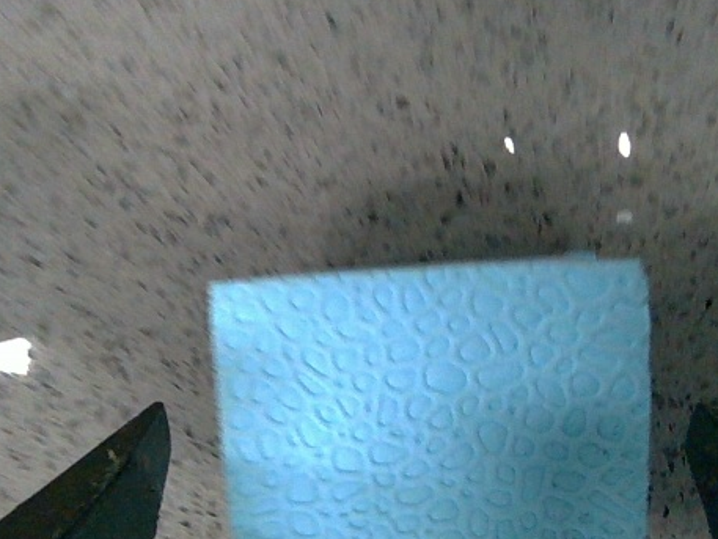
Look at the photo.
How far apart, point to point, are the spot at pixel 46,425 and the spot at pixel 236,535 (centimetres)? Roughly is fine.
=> 10
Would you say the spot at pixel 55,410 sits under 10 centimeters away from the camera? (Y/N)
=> N.
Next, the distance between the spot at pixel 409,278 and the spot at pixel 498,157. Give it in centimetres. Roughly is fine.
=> 6
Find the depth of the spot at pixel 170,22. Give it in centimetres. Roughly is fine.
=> 15
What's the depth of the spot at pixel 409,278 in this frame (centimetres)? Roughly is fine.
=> 8
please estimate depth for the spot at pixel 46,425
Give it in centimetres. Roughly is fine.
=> 16
